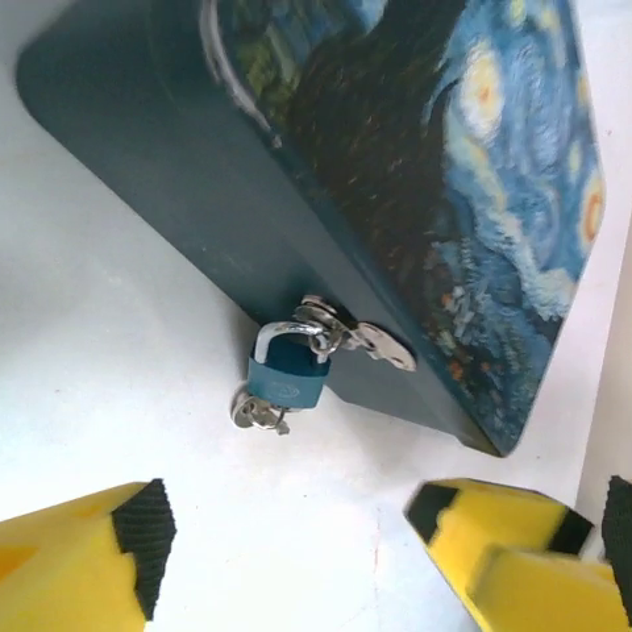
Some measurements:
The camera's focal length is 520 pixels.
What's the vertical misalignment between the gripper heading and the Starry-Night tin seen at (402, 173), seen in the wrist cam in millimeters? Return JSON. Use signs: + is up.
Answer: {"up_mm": 52}
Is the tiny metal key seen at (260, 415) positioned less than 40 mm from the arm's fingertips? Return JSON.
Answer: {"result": false}
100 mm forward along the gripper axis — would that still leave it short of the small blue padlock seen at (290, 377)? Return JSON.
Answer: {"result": false}
